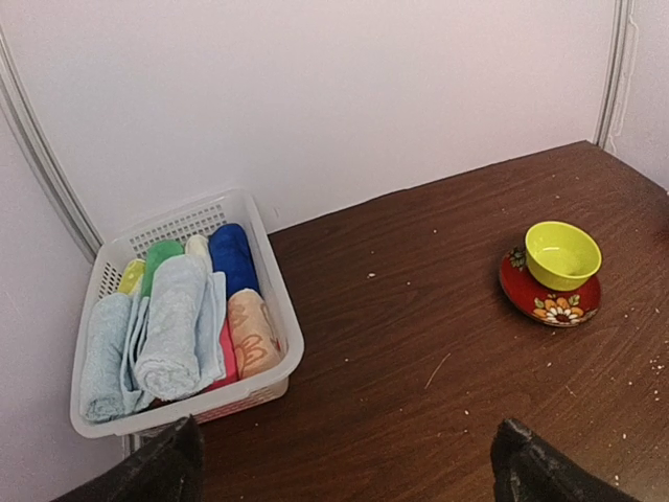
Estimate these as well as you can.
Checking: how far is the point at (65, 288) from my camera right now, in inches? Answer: Close to 15.1 in.
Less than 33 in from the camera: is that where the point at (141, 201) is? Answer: yes
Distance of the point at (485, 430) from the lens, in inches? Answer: Around 12.6 in.
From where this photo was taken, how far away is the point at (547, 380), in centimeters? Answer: Estimated at 34.7 cm.
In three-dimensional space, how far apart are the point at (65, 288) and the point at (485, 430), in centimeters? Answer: It comes to 55.7 cm.
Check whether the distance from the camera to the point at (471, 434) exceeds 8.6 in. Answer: yes
